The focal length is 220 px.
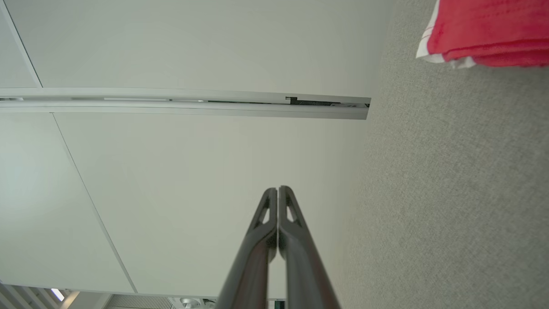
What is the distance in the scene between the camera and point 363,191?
0.358m

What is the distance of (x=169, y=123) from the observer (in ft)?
2.355

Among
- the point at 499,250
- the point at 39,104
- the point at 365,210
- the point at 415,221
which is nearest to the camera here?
the point at 499,250

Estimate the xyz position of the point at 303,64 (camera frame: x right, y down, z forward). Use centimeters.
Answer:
(7.9, -24.8, 64.0)

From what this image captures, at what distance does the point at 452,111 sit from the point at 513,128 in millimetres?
53

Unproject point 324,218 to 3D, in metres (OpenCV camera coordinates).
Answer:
(0.188, 0.240, 0.828)

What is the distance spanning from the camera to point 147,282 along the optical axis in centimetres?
97.6

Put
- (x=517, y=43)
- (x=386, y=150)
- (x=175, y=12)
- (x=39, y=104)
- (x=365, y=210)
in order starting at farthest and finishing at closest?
(x=39, y=104) > (x=175, y=12) > (x=365, y=210) > (x=386, y=150) > (x=517, y=43)

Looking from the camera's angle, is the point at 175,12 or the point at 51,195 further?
the point at 51,195

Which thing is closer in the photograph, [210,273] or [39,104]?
[39,104]

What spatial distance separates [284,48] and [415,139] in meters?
0.493

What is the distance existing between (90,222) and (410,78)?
1127mm

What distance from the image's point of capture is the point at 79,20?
0.616m

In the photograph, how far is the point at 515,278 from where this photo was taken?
11.6 centimetres

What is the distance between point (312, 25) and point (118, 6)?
0.505 metres

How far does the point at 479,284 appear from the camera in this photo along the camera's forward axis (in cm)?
13.7

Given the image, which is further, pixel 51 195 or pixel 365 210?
pixel 51 195

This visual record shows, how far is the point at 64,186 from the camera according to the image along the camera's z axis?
0.806 metres

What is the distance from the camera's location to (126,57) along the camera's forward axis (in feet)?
2.132

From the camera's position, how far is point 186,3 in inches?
23.39

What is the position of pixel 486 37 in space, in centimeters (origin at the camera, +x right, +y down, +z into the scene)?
(10.2, -5.6, 10.7)

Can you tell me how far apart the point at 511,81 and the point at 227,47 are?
617 millimetres

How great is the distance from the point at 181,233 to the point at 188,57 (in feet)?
2.113
